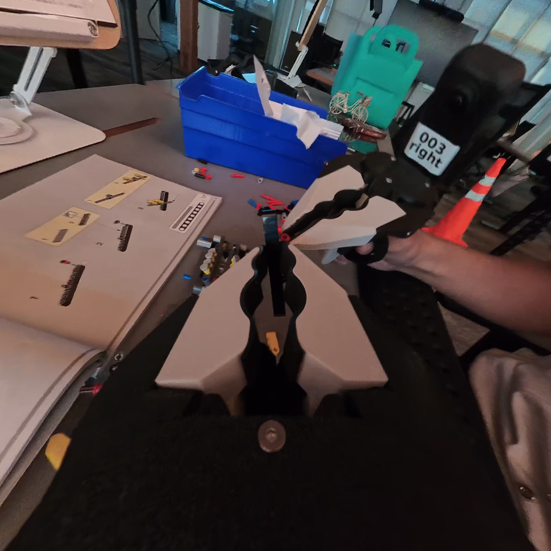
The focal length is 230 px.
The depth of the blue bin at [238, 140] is 0.39 metres.
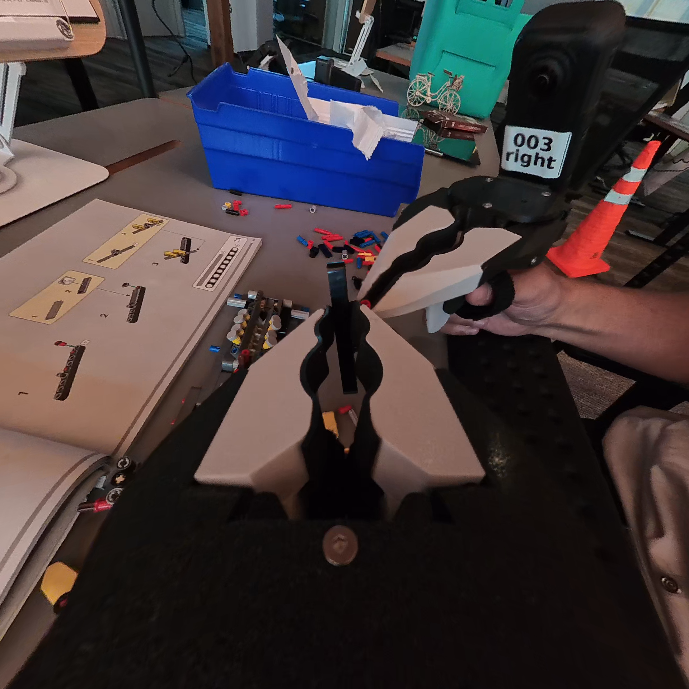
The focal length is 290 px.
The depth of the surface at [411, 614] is 0.04 metres.
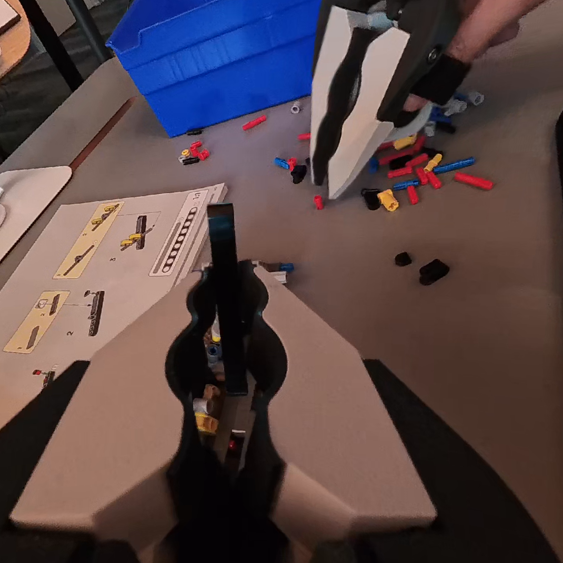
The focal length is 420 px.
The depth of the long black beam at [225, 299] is 0.14 metres.
